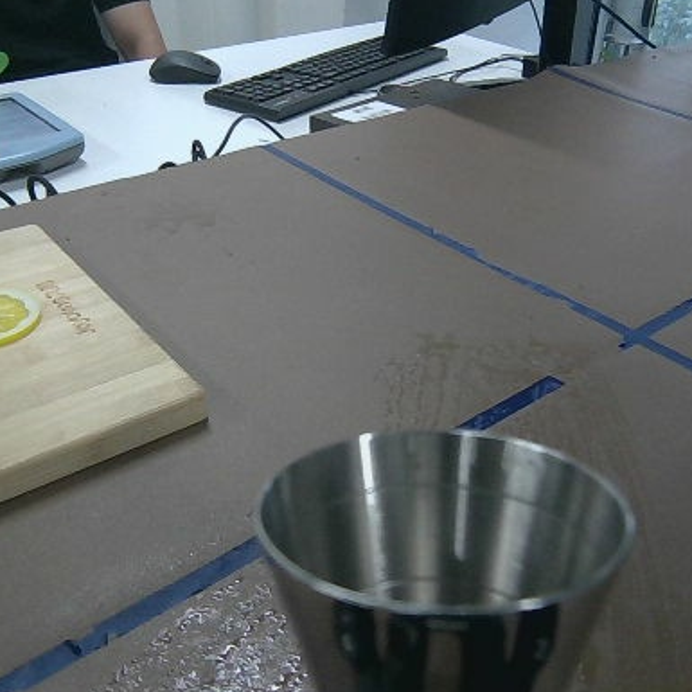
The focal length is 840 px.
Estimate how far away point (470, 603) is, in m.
0.14
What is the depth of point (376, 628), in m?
0.09
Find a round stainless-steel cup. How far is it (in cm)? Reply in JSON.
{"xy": [444, 559], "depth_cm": 13.7}
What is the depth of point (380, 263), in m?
0.57
